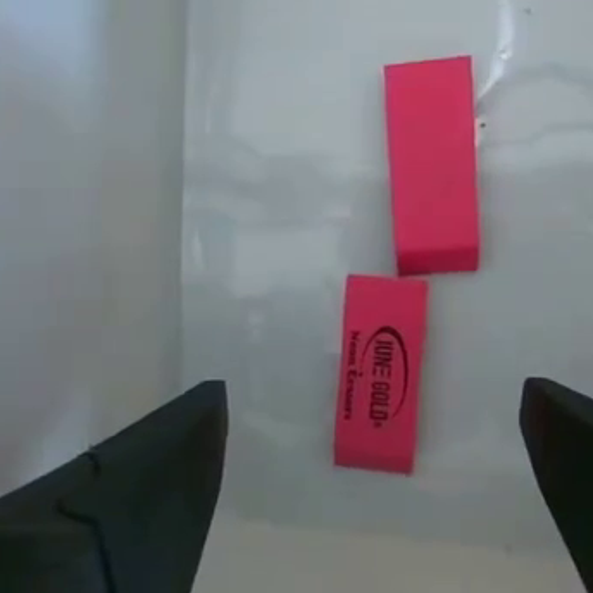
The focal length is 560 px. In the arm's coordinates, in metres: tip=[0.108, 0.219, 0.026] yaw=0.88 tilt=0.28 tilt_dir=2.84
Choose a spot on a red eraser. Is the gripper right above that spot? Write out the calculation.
Red eraser: pixel (385, 302)
Where the gripper would land: (381, 374)
Gap right in the image ≈ 0.000 m
Gap up in the image ≈ 0.018 m
Image right, in the arm's axes = (cos(yaw), sin(yaw)) = (cos(0.88), sin(0.88)) = (0.637, 0.771)
Image up, in the arm's axes = (-sin(yaw), cos(yaw)) = (-0.771, 0.637)
Move = gap right × image right + gap up × image up = 0.000 × (0.637, 0.771) + 0.018 × (-0.771, 0.637) = (-0.014, 0.011) m
New position = tip + move = (0.108, 0.219) + (-0.014, 0.011) = (0.094, 0.230) m
Length of the move = √((-0.014)² + 0.011²) = 0.018 m
Lined up (within 0.02 m)? 0.018 < 0.02, so yes
